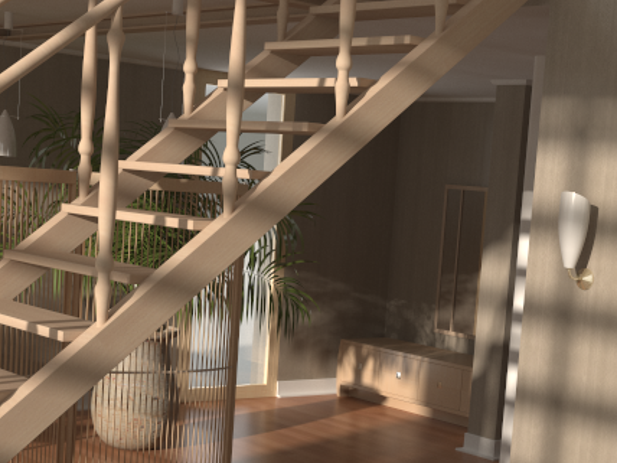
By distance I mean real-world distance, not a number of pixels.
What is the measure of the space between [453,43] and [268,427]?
15.1 ft

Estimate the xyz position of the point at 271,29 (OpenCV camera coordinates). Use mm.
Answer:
(-174, -991, 6469)

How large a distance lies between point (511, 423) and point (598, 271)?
7.16 feet

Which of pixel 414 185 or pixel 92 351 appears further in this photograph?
pixel 414 185

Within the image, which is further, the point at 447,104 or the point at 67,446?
the point at 447,104

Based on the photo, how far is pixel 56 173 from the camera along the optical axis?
495cm

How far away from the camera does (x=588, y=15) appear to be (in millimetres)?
4687

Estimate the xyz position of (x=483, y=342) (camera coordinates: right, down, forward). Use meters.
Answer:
(1.13, 0.71, 8.16)

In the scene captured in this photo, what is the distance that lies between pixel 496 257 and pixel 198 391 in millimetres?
2630

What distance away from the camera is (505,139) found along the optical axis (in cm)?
808

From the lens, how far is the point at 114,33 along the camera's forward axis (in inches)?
148

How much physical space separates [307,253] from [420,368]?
134cm

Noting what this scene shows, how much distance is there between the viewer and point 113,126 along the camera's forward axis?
148 inches

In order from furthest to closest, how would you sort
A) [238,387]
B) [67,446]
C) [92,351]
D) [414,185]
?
[414,185] → [238,387] → [67,446] → [92,351]

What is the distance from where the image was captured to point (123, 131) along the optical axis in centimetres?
894

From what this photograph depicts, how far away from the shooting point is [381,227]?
34.2 ft

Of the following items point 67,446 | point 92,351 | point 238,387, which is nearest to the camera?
point 92,351

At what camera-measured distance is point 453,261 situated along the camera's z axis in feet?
32.5

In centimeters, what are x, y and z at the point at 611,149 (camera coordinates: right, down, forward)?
(109, -30, 457)

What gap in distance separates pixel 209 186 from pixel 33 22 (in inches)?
121

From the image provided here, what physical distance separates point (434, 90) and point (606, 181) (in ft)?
16.0

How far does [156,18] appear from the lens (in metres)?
6.93

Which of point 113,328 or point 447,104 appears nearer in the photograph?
point 113,328
